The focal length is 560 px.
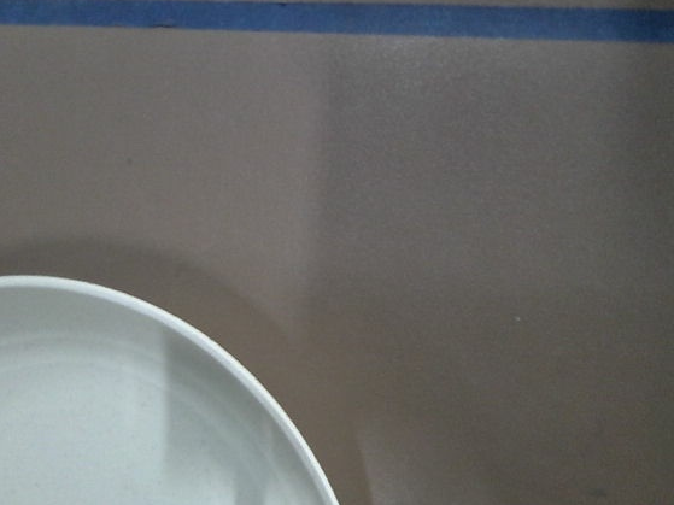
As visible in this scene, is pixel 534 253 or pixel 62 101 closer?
pixel 534 253

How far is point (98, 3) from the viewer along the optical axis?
191 millimetres

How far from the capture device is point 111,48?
0.190 m

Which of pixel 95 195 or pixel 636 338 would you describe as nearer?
pixel 636 338

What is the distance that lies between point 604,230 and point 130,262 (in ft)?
0.491

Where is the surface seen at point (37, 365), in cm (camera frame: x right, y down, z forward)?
(-9.5, 3.6, 17.5)

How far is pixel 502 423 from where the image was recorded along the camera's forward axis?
6.60 inches

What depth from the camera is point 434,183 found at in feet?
0.571

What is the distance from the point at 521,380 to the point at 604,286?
0.122 ft

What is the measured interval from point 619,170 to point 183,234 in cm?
13.7

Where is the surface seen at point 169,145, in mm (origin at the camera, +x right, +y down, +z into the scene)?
(-56, -36, 185)

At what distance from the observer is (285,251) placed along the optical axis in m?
0.179

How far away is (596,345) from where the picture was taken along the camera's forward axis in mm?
166

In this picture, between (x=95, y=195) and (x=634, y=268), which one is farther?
(x=95, y=195)

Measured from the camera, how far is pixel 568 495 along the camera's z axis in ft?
0.539

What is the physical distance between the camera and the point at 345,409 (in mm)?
174

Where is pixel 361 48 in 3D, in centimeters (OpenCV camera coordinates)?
(0.8, -6.5, 17.9)

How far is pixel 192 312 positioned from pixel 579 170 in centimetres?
12.9

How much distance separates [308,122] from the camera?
0.180 m

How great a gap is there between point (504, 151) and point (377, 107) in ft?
0.136

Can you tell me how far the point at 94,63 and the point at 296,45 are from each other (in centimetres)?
7.0
